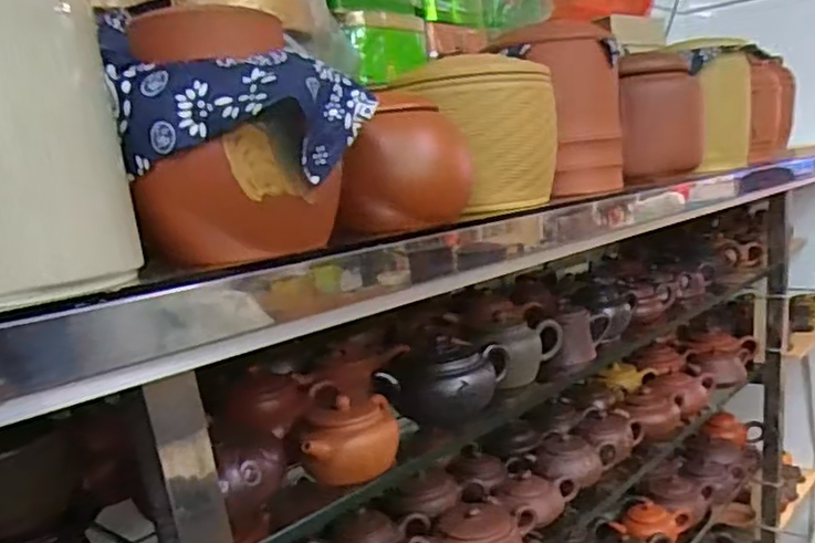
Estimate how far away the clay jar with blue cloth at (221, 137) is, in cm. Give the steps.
Opposite edges: (114, 100), (377, 100)
True span: about 14.8 cm
Span in pixels = 377 - 114 = 263 px
Focal length: about 700 px
Distance = focal length * true span / span in pixels = 700 * 14.8 / 263 = 39.4 cm
